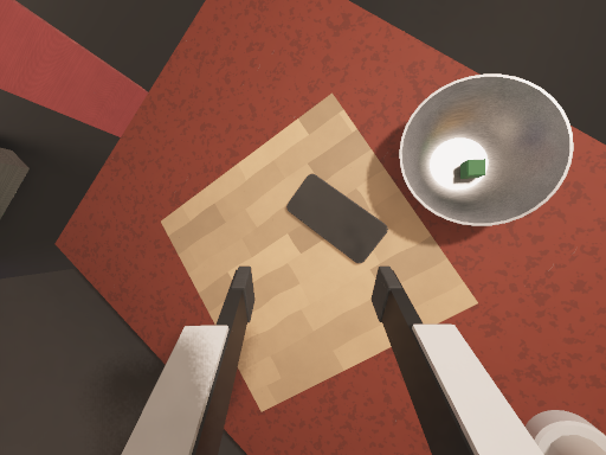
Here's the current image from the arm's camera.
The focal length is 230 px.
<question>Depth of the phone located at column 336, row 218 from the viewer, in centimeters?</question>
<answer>35.7 centimetres</answer>
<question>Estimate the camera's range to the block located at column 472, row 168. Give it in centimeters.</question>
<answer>30.4 centimetres</answer>
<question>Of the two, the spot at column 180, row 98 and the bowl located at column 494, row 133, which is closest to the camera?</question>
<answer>the bowl located at column 494, row 133</answer>
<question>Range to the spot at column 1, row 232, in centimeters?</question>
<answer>148.4 centimetres</answer>
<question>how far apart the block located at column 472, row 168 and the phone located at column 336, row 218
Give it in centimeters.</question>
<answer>19.3 centimetres</answer>
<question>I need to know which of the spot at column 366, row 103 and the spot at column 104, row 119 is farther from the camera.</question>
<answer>the spot at column 104, row 119</answer>
